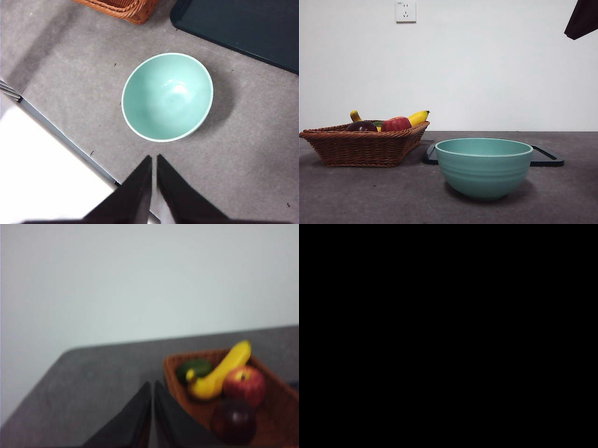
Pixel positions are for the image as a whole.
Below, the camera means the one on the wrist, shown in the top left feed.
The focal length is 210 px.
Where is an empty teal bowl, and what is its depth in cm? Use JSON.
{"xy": [167, 96], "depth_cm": 32.0}
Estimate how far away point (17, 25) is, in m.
0.51
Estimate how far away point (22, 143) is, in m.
0.39
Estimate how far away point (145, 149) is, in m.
0.31
